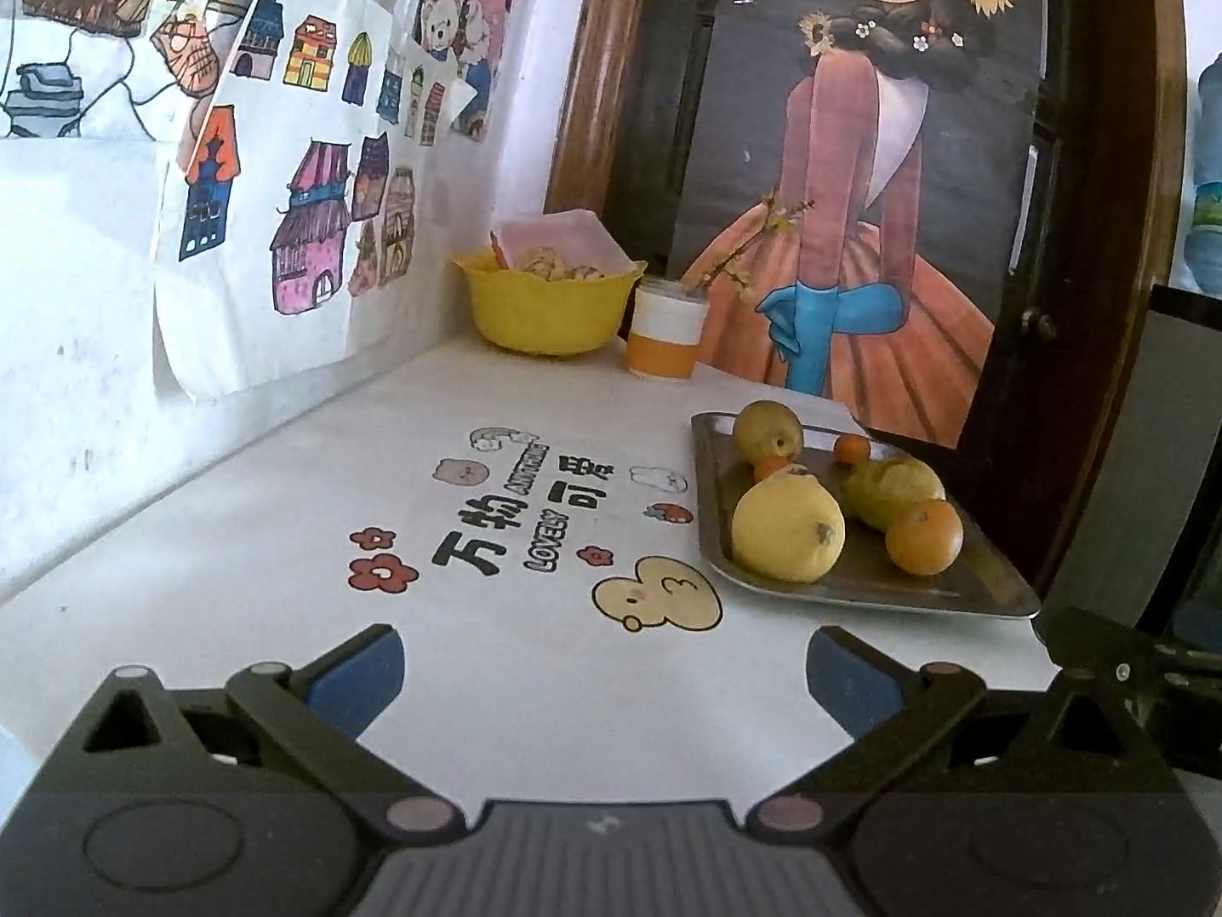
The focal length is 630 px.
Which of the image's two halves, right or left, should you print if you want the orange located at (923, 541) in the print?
right
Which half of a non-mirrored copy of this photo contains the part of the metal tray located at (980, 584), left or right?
right
